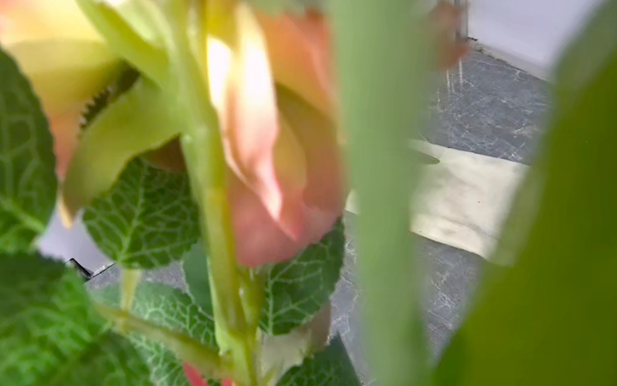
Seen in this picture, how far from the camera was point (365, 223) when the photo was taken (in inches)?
2.72

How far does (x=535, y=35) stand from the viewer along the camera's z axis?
1.993 feet

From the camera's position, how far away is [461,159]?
20.13 inches

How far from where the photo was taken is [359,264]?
6.9 centimetres

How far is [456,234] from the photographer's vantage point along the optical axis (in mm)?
444

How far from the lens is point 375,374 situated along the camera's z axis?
0.238ft

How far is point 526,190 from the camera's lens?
3.06 inches
